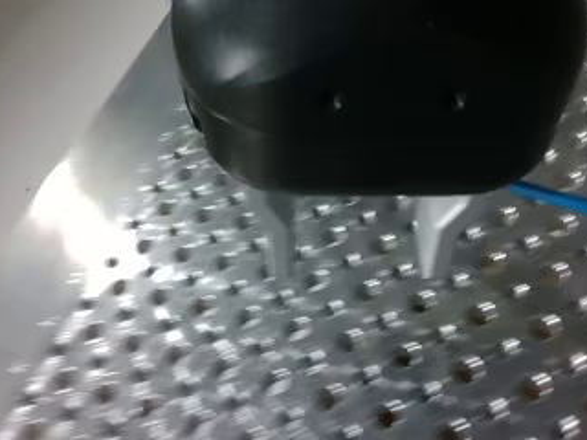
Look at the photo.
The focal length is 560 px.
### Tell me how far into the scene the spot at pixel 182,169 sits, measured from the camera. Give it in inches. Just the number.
10.4

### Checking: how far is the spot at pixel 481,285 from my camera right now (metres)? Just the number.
0.192

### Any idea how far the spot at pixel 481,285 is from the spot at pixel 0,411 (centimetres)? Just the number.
18.3

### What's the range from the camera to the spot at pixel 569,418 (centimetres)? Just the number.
16.0

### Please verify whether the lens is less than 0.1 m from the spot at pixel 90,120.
no

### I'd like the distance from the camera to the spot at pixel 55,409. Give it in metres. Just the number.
0.207

